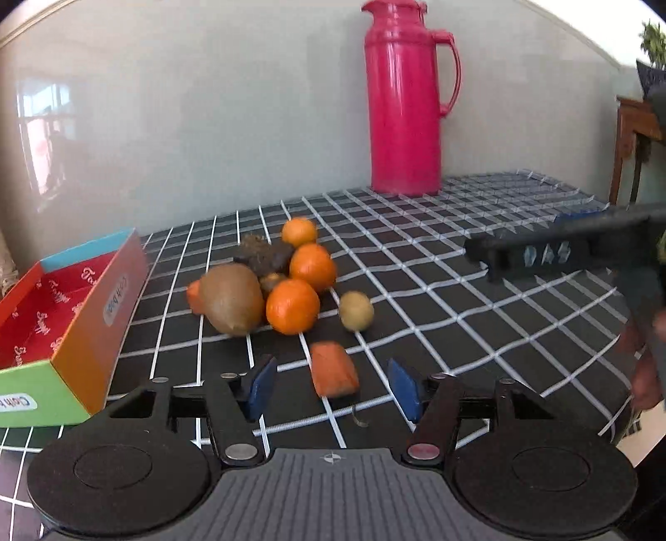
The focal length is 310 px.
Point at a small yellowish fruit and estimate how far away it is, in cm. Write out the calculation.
Location: (356, 310)
Endpoints: (356, 291), (356, 331)
Size in pixels = 331 - 291 = 40 px
Actual size ≈ 3.0 cm
Depth = focal length * actual size / size in pixels = 310 * 3.0 / 40 = 23.2 cm
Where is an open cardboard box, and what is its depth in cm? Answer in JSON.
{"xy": [90, 308], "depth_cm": 18.0}
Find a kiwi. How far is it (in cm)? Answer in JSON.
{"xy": [231, 299], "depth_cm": 21.2}
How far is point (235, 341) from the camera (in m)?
0.228
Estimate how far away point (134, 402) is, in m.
0.077
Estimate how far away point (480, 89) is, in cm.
57.3
